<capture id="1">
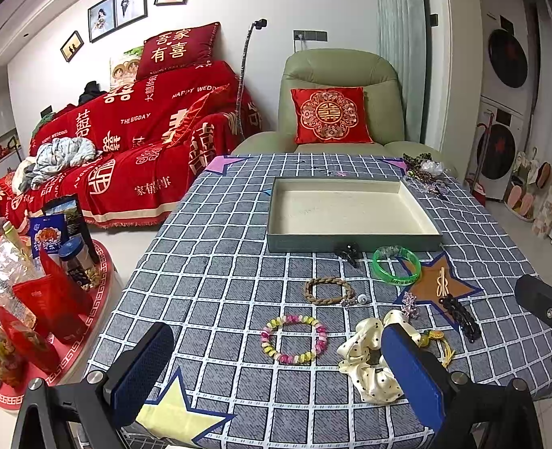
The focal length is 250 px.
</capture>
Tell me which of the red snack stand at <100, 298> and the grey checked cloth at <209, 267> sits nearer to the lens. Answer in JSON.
{"result": "grey checked cloth"}
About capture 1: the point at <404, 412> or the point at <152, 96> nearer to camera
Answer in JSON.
{"result": "point at <404, 412>"}
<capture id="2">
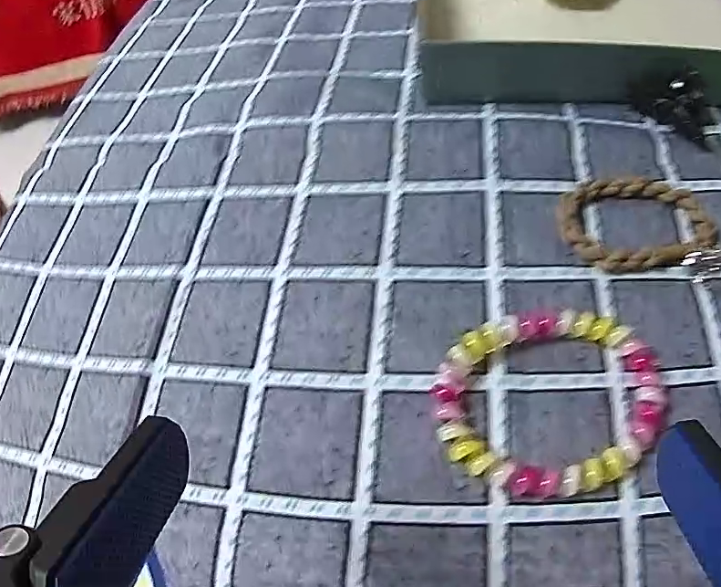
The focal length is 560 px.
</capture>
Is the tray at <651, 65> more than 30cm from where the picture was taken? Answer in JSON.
{"result": false}
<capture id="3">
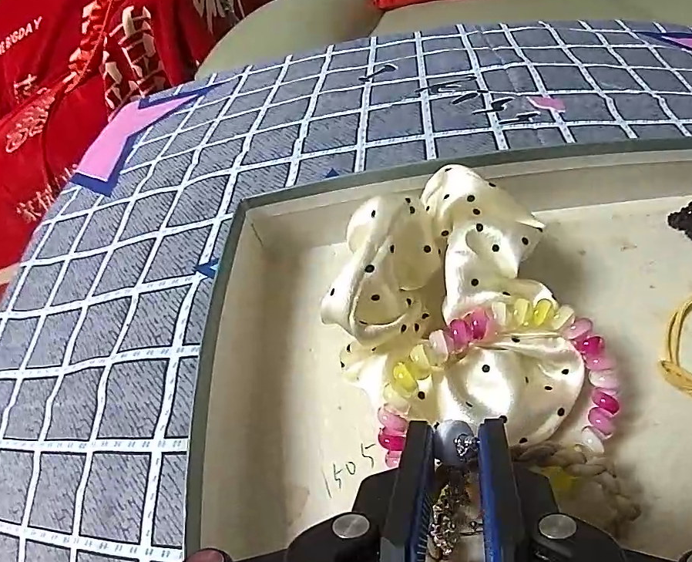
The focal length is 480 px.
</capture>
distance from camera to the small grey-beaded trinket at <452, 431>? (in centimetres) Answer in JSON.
{"result_cm": 11}
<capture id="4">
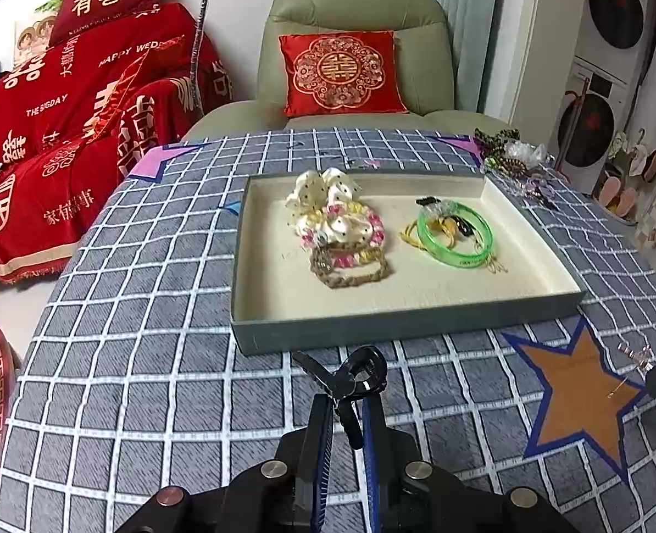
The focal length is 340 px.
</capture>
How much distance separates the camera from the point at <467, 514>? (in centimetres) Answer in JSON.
{"result_cm": 5}
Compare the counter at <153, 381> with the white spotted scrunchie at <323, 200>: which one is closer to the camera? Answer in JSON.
{"result": "counter"}
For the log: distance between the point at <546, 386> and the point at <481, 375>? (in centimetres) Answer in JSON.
{"result_cm": 6}
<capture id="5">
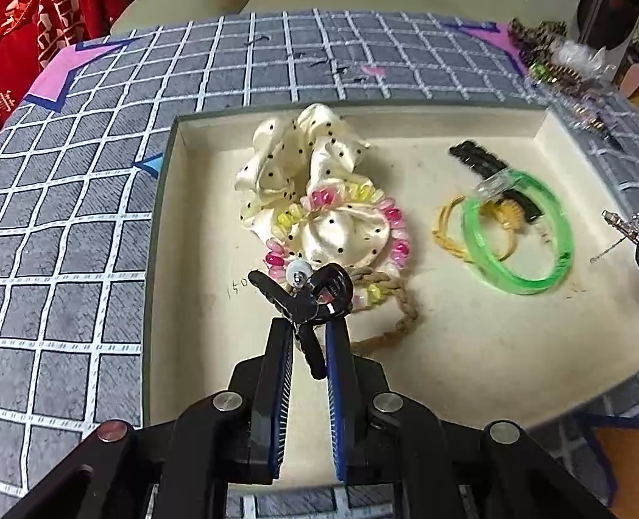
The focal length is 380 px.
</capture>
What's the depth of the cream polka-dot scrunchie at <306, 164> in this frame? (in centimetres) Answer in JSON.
{"result_cm": 19}
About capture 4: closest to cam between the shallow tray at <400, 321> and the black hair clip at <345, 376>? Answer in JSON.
{"result": "black hair clip"}
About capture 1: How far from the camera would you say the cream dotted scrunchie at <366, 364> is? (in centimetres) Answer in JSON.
{"result_cm": 21}
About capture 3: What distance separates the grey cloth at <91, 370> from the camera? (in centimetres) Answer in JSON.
{"result_cm": 21}
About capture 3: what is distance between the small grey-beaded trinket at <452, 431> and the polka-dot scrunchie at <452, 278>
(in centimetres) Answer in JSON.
{"result_cm": 5}
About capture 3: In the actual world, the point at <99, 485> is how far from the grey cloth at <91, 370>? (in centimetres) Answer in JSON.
{"result_cm": 6}
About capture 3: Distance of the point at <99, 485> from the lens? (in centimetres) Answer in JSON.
{"result_cm": 17}
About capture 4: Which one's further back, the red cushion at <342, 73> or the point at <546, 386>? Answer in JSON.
{"result": "red cushion at <342, 73>"}
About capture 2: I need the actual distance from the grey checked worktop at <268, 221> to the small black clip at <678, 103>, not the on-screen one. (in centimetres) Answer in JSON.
{"result_cm": 19}
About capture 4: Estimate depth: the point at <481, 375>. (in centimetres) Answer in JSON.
{"result_cm": 21}
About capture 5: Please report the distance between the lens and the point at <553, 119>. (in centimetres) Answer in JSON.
{"result_cm": 25}
